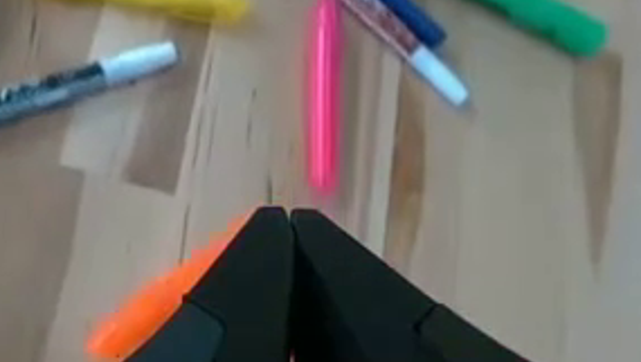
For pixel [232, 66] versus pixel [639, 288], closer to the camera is pixel [232, 66].
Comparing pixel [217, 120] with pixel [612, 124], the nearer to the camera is pixel [217, 120].
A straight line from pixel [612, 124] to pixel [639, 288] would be 79 millimeters long.
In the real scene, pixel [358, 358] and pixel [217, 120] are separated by 221 millimeters, point to point.
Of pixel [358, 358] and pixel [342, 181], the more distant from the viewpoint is pixel [342, 181].
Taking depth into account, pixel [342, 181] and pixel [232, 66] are 65 millimeters apart.
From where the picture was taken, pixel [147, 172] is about 268 millimeters away.
